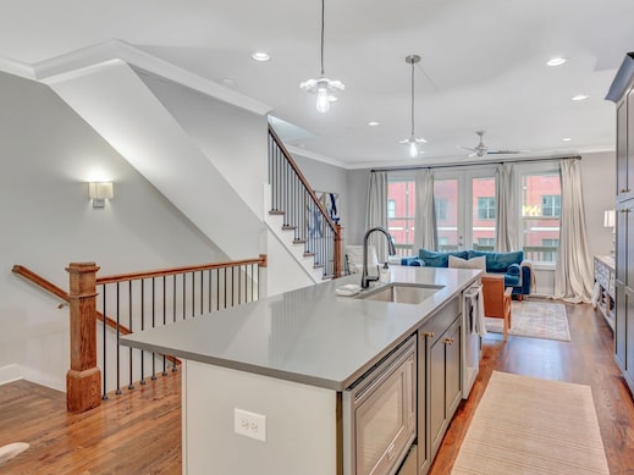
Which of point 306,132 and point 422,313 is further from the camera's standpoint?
point 306,132

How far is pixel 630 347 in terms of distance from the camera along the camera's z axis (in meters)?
2.96

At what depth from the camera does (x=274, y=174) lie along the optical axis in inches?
199

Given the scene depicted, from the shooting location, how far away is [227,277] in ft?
18.4

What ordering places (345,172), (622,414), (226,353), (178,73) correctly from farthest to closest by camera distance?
(345,172)
(178,73)
(622,414)
(226,353)

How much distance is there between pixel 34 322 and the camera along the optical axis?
382cm

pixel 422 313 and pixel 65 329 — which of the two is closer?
pixel 422 313

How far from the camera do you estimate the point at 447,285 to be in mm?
2811

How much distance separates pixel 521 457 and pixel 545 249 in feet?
21.0

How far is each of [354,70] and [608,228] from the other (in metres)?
6.21

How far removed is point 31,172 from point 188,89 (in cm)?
161

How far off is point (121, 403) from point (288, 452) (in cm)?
224

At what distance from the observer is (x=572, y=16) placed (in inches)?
103

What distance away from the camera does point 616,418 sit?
282 centimetres

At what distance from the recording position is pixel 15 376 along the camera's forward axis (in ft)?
12.0

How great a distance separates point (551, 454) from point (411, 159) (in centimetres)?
694

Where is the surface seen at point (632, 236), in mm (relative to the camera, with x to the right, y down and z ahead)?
(2336, -9, 2896)

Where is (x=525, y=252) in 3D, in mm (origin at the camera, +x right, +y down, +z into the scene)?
(4191, 293, 7932)

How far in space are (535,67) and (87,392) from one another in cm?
440

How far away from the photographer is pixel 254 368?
1.32 m

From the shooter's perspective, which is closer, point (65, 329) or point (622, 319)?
point (622, 319)

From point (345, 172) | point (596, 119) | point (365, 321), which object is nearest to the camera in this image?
point (365, 321)

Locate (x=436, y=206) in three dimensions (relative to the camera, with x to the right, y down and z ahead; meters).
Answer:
(2.62, -0.67, 8.74)
